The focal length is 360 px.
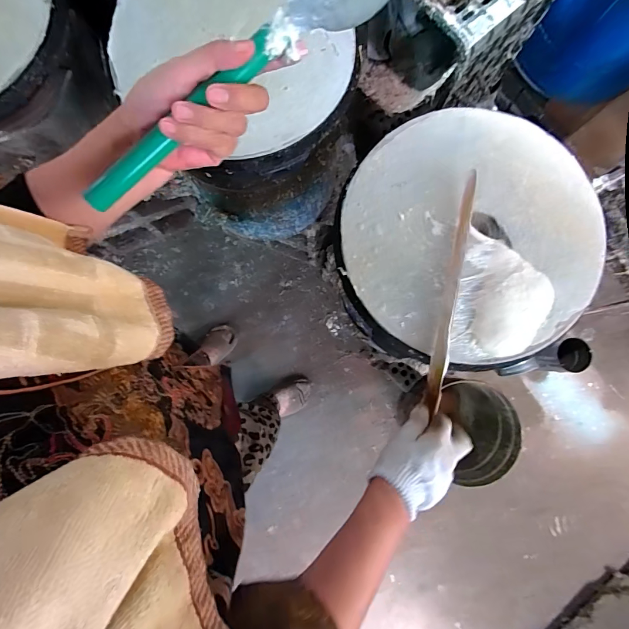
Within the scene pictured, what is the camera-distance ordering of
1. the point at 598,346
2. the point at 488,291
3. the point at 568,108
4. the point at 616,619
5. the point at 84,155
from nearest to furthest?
1. the point at 84,155
2. the point at 488,291
3. the point at 568,108
4. the point at 616,619
5. the point at 598,346

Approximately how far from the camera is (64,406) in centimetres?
21.3

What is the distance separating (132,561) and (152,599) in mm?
36

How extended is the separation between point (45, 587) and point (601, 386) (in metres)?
1.663

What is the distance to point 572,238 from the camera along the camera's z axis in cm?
52.3

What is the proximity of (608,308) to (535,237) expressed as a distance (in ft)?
2.520

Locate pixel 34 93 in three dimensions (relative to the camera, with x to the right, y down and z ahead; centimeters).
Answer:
(-44.5, -35.2, 57.4)

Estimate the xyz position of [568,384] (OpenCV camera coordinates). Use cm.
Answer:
(93.2, 25.8, 132.5)

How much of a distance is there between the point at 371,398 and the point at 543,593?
31.87 inches

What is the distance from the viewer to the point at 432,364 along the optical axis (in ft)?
1.665

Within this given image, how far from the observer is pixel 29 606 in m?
0.115

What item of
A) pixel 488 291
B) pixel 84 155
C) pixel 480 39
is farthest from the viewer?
pixel 480 39

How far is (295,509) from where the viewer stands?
48.72 inches

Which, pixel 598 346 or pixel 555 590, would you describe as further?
pixel 598 346

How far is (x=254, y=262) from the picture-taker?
1.391 meters

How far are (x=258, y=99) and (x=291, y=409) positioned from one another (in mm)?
1125

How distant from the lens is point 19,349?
0.175 metres

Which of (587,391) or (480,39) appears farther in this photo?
(587,391)

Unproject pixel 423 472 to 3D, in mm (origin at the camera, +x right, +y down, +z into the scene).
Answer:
(129, 186, 425)

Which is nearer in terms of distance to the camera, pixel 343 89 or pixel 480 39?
pixel 343 89

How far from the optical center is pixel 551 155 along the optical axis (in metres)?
0.537

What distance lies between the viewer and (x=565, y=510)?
124.8 centimetres

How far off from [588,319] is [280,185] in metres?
1.052
